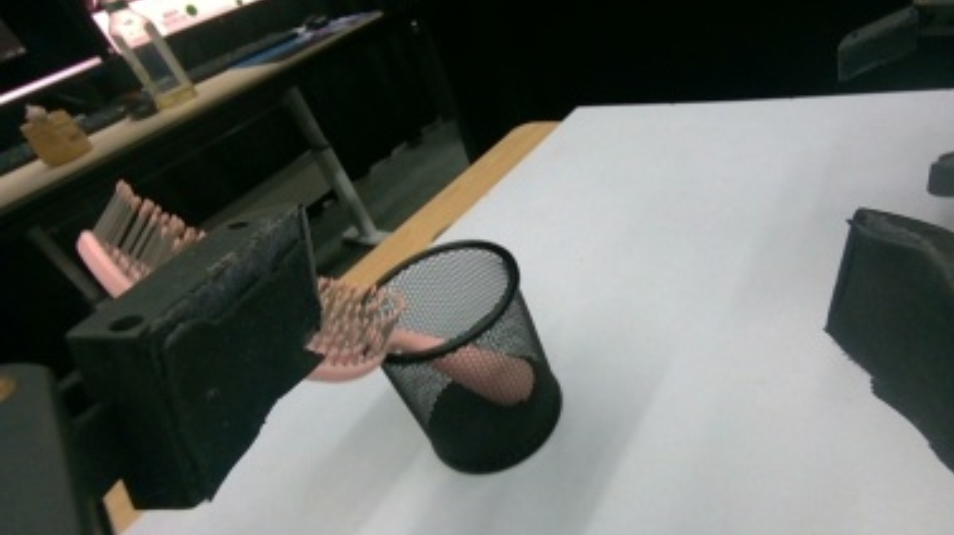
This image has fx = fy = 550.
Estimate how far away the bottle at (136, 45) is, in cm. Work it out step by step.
True span ~ 8.0 cm
Edge pixels: (124, 54), (158, 32)
Span in pixels = sqrt((158 - 124)**2 + (54 - 32)**2) = 40 px
Distance from the camera = focal length * true span / span in pixels = 550 * 8.0 / 40 = 110.0 cm
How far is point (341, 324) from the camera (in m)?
0.23
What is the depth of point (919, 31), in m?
0.29
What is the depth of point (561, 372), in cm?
34.8
